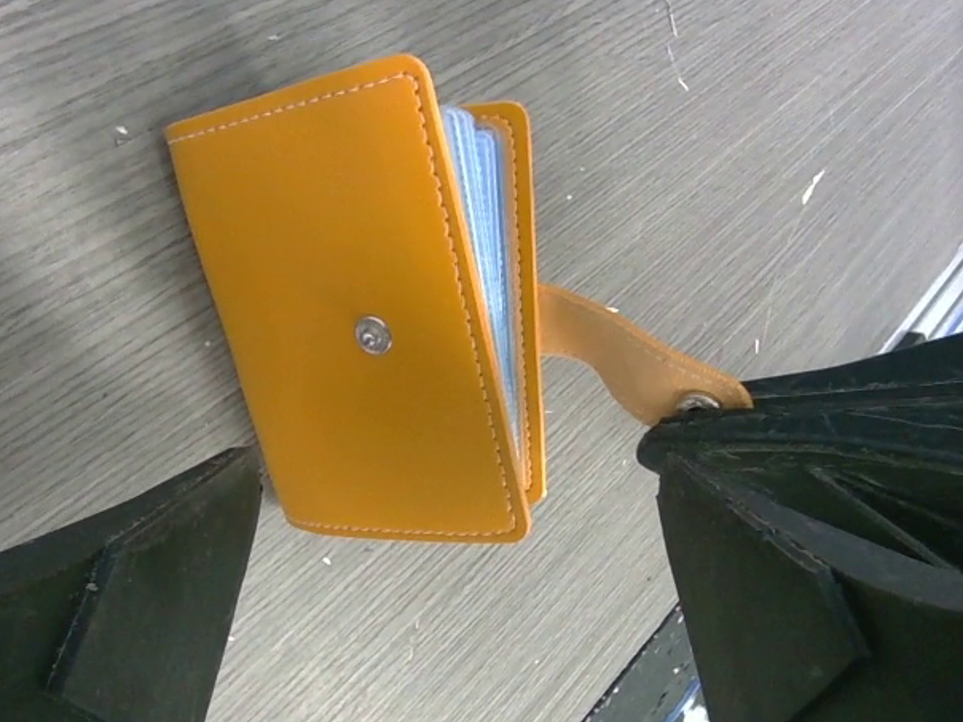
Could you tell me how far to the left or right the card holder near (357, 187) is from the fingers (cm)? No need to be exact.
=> 2 cm left
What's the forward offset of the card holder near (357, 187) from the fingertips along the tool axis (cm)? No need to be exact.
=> 3 cm
